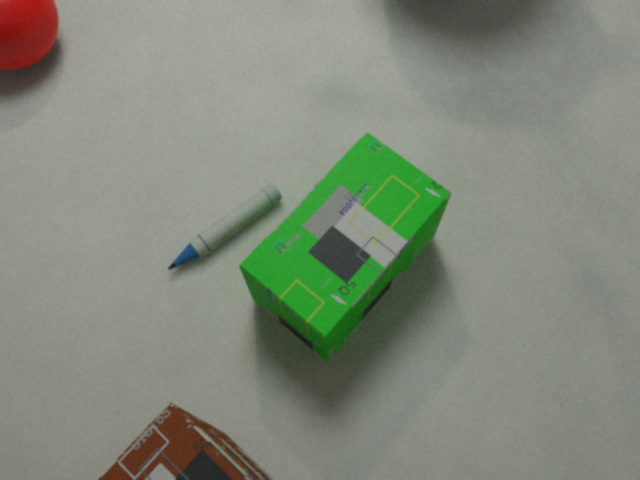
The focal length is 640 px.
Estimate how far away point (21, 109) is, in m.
0.523
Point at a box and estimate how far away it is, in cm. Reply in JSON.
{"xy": [345, 245], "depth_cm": 39.1}
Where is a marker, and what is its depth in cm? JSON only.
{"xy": [228, 225], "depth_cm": 46.6}
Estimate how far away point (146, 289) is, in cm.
46.4
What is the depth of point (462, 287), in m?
0.460
